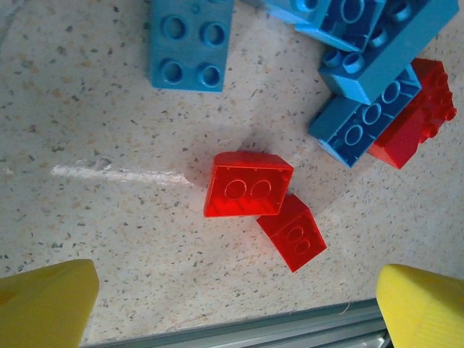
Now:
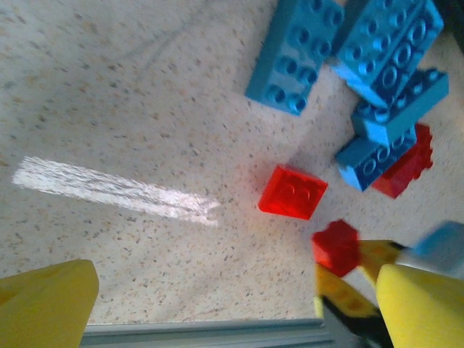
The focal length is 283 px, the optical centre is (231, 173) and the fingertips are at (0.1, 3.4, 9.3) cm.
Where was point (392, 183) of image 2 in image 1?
[390, 151]
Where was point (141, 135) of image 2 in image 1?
[24, 155]
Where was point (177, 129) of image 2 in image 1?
[69, 138]
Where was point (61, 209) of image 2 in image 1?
out of view
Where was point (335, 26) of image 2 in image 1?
out of view
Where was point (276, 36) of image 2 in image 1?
out of view
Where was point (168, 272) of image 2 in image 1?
[128, 288]
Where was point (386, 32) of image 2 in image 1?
out of view
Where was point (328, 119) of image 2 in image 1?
[285, 82]
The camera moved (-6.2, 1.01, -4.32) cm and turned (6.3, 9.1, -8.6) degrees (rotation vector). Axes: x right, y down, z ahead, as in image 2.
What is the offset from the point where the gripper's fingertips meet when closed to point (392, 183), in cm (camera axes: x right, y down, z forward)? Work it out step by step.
Same point in image 1: (390, 151)
Lens distortion: small
Without the rotation = (390, 151) rotated by (-6.3, -9.1, 8.6) degrees = (335, 202)
Disparity in x = 335 - 392 = -57 px
Pixels from centre = 335 - 231 = 104 px
Depth = (focal length * move right - pixels from centre * move ahead) / disparity = (283 * (-6.2) - 104 * (-4.32)) / (-57) = (-1754.6 - (-449.28)) / (-57) = -1305.32 / (-57) = 22.9 cm
Right of the camera = (x - centre x) * depth / focal length = (392 - 231) * 22.9 / 283 = 13.0 cm
Down from the camera = (y - centre y) * depth / focal length = (183 - 173) * 22.9 / 283 = 0.8 cm
From the fingertips = (right, down, depth) - fingertips = (13.0, 0.8, 22.9) - (0.1, 3.4, 9.3) = (12.9, -2.6, 13.6) cm
Between the fingers? no
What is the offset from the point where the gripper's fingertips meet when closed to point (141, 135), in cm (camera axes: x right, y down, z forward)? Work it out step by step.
Same point in image 1: (24, 155)
Lens distortion: small
Without the rotation = (24, 155) rotated by (-6.3, -9.1, 8.6) degrees = (-49, 147)
Disparity in x = -49 - 141 = -190 px
Pixels from centre = -49 - 231 = -280 px
Depth = (focal length * move right - pixels from centre * move ahead) / disparity = (283 * (-6.2) - (-280) * (-4.32)) / (-190) = (-1754.6 - 1209.6) / (-190) = -2964.2 / (-190) = 15.6 cm
Right of the camera = (x - centre x) * depth / focal length = (141 - 231) * 15.6 / 283 = -5.0 cm
Down from the camera = (y - centre y) * depth / focal length = (135 - 173) * 15.6 / 283 = -2.1 cm
From the fingertips = (right, down, depth) - fingertips = (-5.0, -2.1, 15.6) - (0.1, 3.4, 9.3) = (-5.1, -5.5, 6.3) cm
Between the fingers? no
